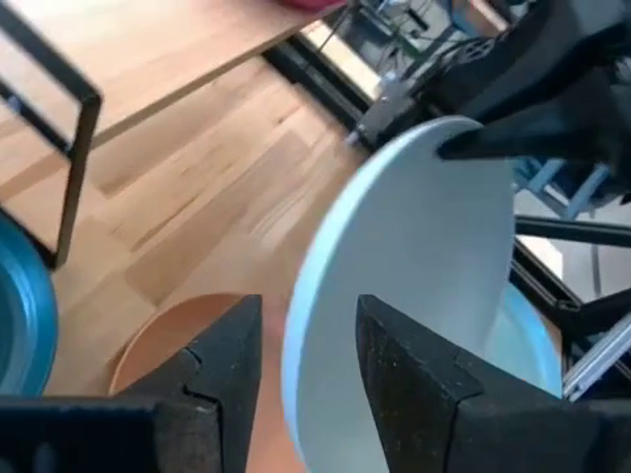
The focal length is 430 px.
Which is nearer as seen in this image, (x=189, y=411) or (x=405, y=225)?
(x=189, y=411)

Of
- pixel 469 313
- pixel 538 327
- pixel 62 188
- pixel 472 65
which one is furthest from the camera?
pixel 538 327

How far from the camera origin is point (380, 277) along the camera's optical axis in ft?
0.722

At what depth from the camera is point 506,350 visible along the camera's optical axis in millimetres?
551

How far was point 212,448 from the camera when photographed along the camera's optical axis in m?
0.050

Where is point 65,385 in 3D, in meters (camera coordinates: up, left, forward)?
(-0.097, 0.162, 0.259)

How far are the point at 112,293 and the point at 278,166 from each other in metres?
0.239

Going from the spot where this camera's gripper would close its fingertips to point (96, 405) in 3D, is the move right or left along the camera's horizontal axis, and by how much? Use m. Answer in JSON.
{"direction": "left", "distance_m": 0.018}

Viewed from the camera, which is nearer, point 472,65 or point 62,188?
point 62,188

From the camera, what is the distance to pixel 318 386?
0.181 meters

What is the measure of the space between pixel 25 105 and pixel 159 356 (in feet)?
0.631

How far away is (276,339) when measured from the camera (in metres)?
0.369

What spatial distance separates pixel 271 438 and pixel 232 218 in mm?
197

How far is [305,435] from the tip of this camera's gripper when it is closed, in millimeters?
88

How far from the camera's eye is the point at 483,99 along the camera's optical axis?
0.216m

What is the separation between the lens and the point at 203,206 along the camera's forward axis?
1.285ft

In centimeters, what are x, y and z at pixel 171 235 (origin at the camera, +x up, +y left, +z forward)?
(0.1, 12.4, 35.7)

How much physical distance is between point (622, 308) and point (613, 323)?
28 millimetres

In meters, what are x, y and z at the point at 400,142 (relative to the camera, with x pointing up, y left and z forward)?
(0.041, -0.036, 0.189)

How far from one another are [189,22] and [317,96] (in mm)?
332

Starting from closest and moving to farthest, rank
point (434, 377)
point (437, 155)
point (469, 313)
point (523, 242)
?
point (434, 377), point (437, 155), point (469, 313), point (523, 242)

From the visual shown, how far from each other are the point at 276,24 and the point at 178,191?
16.6 centimetres

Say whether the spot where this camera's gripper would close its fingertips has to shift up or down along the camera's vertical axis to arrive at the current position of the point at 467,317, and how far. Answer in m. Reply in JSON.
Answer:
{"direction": "down", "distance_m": 0.031}

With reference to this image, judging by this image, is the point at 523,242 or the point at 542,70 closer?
the point at 542,70

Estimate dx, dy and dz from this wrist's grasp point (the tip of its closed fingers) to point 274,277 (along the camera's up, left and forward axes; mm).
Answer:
(-19, 40, 290)

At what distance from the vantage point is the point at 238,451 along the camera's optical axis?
0.234 ft

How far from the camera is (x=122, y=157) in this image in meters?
0.366
